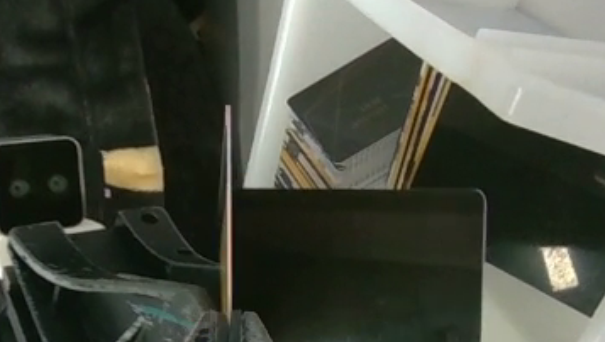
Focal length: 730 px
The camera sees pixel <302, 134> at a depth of 29 cm.
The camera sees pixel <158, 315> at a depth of 22 cm.
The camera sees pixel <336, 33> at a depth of 29 cm.
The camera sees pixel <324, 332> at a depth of 19 cm.
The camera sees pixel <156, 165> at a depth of 47 cm.
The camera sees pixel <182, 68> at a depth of 51 cm.
